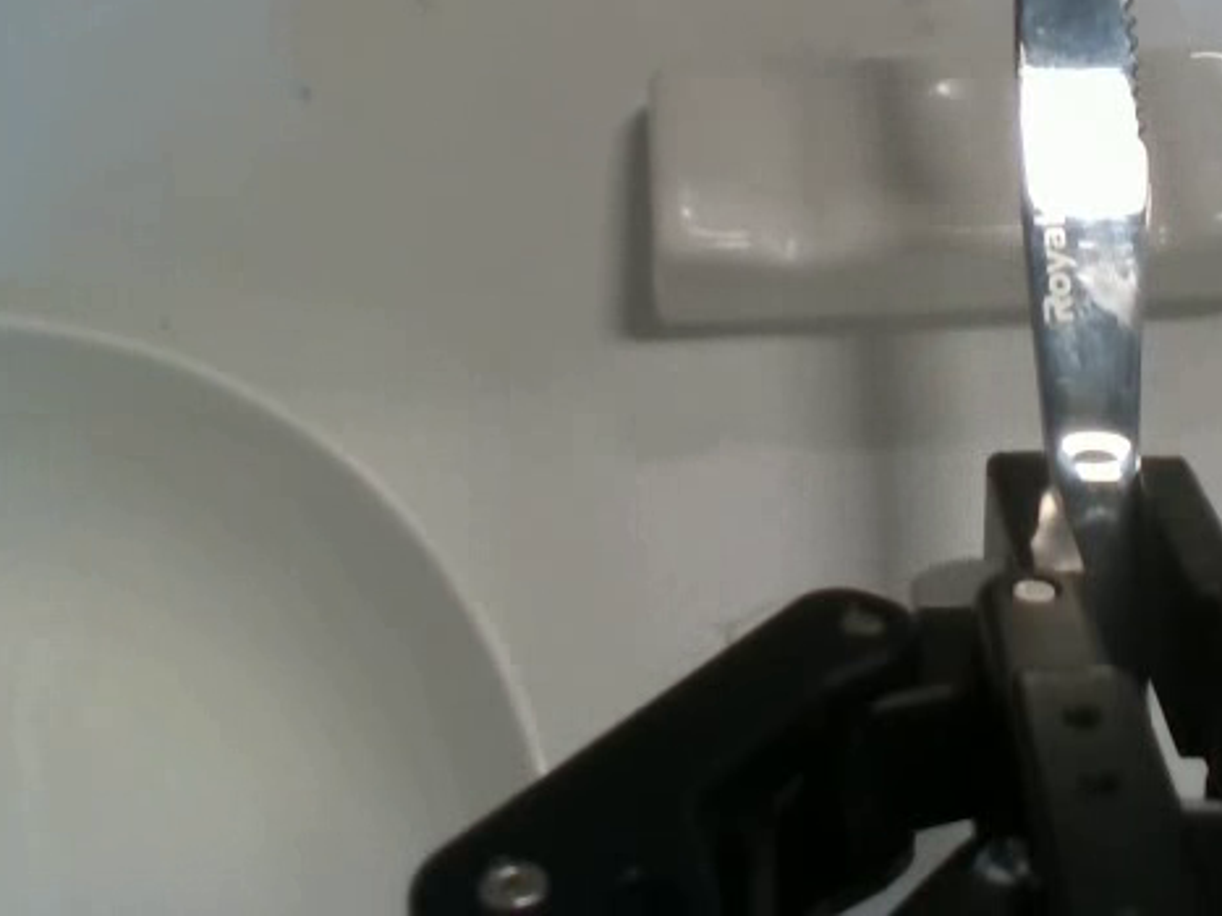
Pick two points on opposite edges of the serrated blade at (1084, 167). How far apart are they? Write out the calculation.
Actual size ≈ 1.4 cm
Edges: (1024, 170), (1146, 164)
Size in the image = √((1146 − 1024)² + (170 − 164)²) = 122 px
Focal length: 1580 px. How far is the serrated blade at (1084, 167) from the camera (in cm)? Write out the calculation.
Depth = focal length × actual size / size in the image = 1580 × 1.4 / 122 = 18.1 cm
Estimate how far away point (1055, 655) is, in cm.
12.6
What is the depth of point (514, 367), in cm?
25.5
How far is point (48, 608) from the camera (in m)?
0.225
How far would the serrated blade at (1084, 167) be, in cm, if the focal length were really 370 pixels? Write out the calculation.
Depth = focal length × actual size / size in the image = 370 × 1.4 / 122 = 4.2 cm
